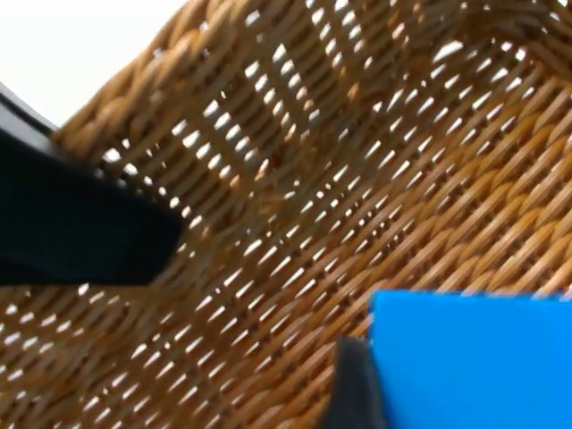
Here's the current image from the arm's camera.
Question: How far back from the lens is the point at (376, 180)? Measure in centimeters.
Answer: About 20.3 cm from the camera.

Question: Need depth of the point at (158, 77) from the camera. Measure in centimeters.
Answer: Roughly 14.6 cm.

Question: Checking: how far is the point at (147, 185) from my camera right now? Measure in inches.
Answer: I'd estimate 6.2 in.

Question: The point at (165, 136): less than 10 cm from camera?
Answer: no

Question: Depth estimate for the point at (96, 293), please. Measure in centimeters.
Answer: 17.3 cm from the camera.

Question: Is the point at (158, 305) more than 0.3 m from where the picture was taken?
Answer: no

